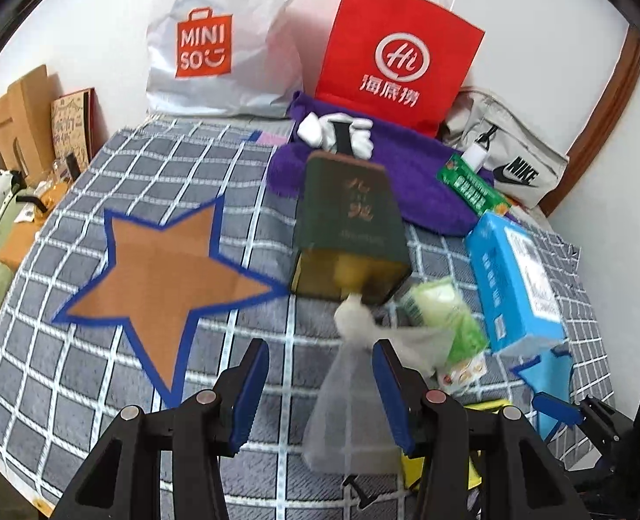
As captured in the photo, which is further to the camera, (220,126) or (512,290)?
(220,126)

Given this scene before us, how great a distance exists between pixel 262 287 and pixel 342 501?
0.547 feet

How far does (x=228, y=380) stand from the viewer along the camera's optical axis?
0.08m

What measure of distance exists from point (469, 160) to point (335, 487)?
0.43 meters

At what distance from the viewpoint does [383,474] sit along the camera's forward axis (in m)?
0.14

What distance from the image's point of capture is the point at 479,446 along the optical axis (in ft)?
0.19

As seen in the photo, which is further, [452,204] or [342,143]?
[452,204]

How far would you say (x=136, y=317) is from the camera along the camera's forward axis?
15.9 cm

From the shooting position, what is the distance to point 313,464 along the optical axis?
0.13 meters

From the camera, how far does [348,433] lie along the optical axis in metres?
0.15

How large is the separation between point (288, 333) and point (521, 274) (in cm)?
23.2

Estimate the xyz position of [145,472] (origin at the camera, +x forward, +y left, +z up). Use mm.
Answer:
(44, 49, -57)

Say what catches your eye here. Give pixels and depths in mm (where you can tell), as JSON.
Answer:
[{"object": "dark green box", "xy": [351, 219], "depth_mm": 181}, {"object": "brown star", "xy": [164, 276], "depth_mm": 185}, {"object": "purple towel", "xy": [412, 176], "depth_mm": 362}, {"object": "translucent grey mesh pouch", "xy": [347, 411]}, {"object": "checked bedspread", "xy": [107, 389], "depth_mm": 122}]

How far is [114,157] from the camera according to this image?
24.8 centimetres

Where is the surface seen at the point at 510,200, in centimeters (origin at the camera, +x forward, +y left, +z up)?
(46.3, -41.2, 13.6)

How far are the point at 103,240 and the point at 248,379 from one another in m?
0.21

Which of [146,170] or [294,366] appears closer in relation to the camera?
[294,366]

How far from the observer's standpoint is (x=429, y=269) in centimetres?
26.1
